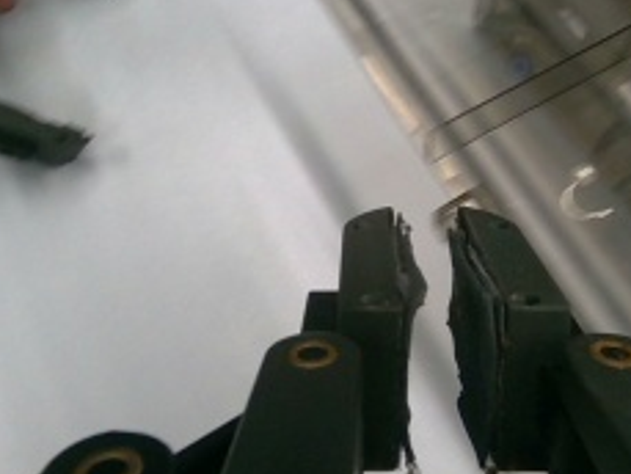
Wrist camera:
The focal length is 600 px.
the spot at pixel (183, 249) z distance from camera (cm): 24.2
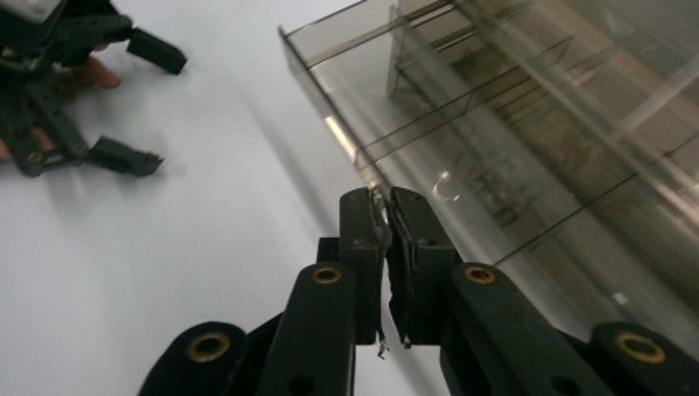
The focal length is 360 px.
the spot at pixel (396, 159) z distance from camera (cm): 25.7
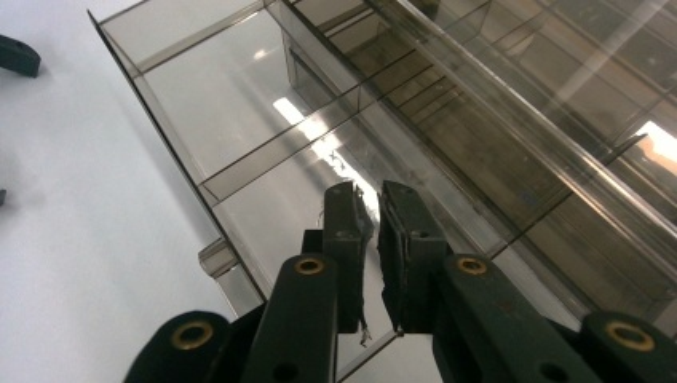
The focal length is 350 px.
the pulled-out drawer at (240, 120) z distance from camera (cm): 22.0
